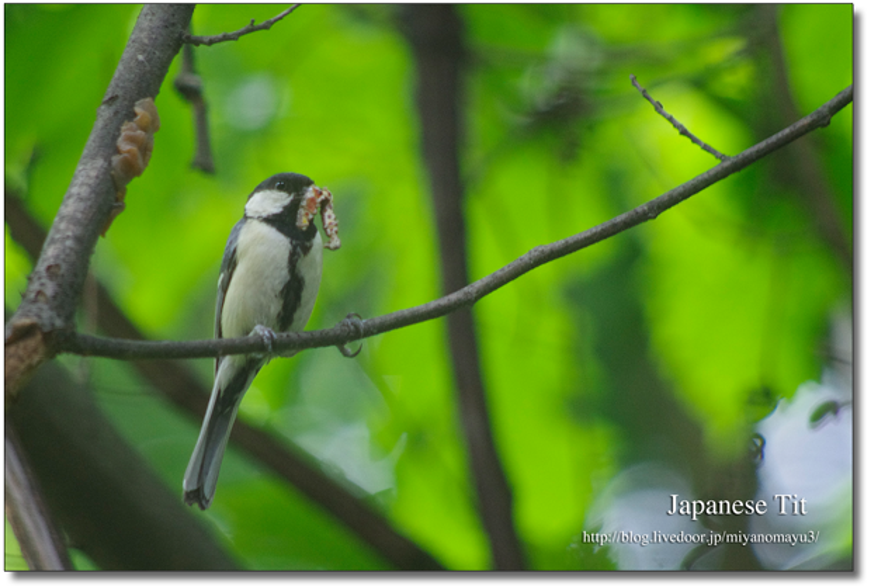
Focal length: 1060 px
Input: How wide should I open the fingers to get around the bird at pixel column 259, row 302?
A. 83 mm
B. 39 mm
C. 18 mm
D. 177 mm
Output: B
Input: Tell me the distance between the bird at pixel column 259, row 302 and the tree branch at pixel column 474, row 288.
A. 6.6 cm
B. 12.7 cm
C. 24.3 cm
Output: B
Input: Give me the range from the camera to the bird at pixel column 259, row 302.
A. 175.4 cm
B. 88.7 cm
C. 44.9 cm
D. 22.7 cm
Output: C
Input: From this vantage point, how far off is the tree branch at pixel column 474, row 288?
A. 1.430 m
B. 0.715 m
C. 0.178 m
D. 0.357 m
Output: D
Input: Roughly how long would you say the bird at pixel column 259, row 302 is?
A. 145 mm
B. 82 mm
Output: A
